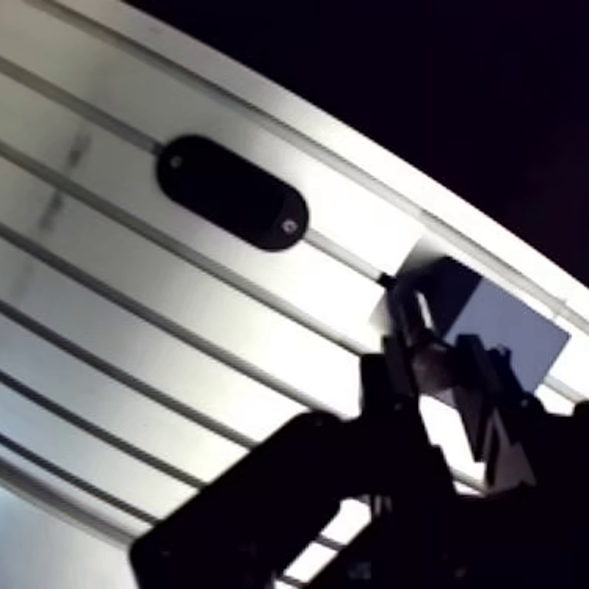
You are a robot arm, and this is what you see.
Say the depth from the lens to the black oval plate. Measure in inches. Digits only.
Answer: 14.3
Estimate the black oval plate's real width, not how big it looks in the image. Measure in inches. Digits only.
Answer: 1.7
